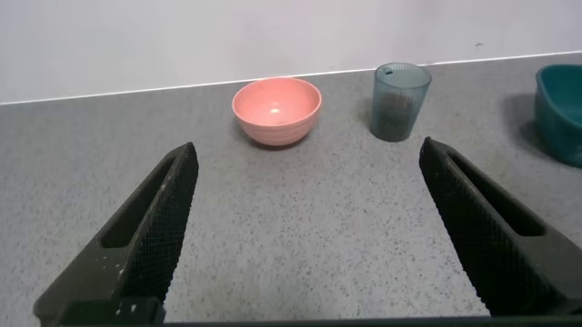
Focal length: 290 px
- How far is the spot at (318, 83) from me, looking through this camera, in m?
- 0.66 m.
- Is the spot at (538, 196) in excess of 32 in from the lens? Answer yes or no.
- No.
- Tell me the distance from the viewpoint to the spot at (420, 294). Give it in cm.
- 32 cm.
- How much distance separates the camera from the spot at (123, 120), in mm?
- 600 mm.
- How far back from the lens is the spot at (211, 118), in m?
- 0.59 m.
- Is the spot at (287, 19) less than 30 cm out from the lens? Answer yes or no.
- No.
